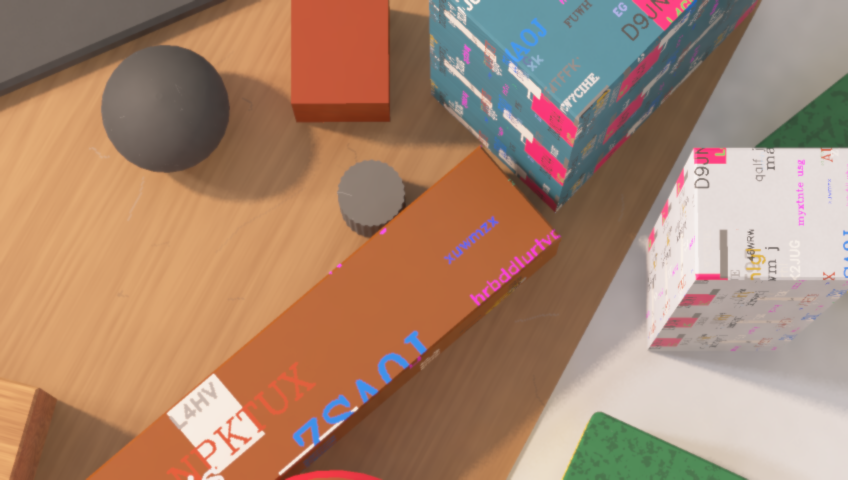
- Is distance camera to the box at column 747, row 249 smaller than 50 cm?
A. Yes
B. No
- B
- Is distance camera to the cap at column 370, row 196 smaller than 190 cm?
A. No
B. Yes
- B
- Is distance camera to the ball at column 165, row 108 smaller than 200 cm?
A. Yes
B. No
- A
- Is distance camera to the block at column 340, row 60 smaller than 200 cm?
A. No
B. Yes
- B
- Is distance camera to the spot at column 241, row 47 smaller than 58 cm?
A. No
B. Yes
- A
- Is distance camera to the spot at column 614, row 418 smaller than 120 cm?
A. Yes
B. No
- A
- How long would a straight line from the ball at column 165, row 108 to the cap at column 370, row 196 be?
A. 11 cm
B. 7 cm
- B
